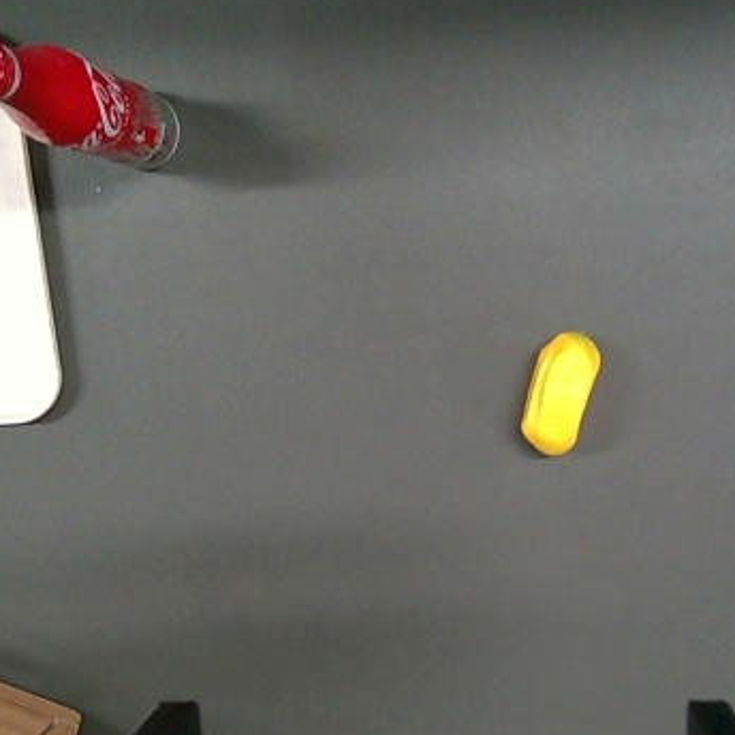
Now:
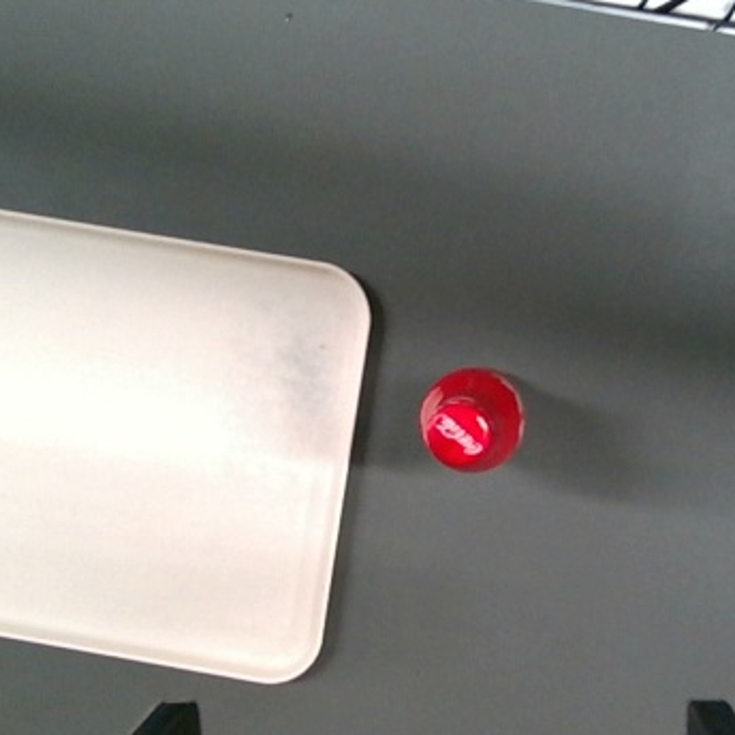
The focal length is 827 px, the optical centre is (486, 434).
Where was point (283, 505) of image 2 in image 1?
out of view
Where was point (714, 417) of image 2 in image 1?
[355, 90]
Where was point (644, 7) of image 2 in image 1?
out of view
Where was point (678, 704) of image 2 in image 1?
[391, 366]
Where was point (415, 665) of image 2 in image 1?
[151, 383]
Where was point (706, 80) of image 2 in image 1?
out of view
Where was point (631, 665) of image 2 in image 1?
[340, 340]
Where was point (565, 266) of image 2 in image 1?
out of view
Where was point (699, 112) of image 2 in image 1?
out of view
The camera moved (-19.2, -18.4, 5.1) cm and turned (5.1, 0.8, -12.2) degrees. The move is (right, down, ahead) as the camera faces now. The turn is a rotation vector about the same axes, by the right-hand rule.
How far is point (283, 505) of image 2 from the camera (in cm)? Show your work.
Same point in image 1: out of view, so can't triangulate
Depth ≈ 52.2 cm
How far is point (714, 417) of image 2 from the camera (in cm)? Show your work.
Same point in image 1: (355, 90)
Lens distortion: small
Corrected for the turn = (355, 90) rotated by (-5.1, -0.8, 12.2) degrees = (413, 152)
Disparity in x = 413 - 714 = -301 px
Pixels from centre = 413 - 486 = -73 px
Depth = (focal length * move right - pixels from centre * move ahead) / disparity = (827 * (-19.2) - (-73) * 5.1) / (-301) = (-15878.4 - (-372.3)) / (-301) = -15506.1 / (-301) = 51.5 cm
